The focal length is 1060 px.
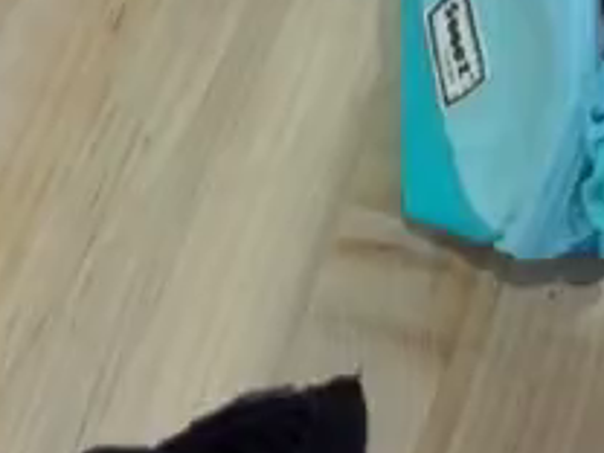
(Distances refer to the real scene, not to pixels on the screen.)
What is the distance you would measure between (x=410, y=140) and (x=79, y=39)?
12.5 centimetres

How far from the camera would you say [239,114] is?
0.352m

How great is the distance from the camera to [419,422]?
11.88 inches

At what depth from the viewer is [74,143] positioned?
0.355 meters

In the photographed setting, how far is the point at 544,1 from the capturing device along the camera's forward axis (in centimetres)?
26.3

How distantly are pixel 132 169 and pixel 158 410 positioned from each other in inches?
3.21

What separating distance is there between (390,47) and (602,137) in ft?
0.370

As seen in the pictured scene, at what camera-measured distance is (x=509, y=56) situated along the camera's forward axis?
0.281 metres

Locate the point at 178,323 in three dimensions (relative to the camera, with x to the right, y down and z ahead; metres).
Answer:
(-0.037, 0.030, 0.324)

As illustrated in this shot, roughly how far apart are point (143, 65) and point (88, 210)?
0.055 meters

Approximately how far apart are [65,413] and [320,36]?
149mm

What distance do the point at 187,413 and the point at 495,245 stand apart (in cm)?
10.6

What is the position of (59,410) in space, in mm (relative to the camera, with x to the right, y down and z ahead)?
(-72, 55, 317)

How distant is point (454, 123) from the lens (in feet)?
0.991

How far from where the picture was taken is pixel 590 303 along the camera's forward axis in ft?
1.019

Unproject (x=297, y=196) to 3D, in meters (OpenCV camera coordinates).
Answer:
(-0.001, -0.009, 0.338)

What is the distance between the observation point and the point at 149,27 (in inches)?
14.61

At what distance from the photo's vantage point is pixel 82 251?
13.32 inches
